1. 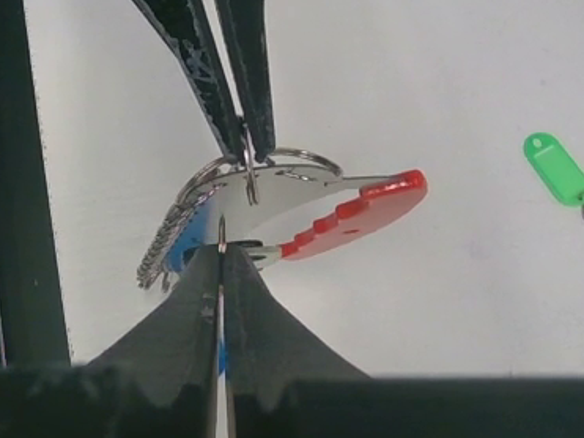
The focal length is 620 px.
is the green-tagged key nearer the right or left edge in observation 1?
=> right
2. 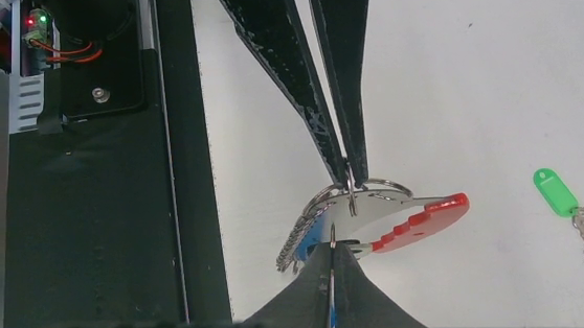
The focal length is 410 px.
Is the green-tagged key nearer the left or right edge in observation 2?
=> right
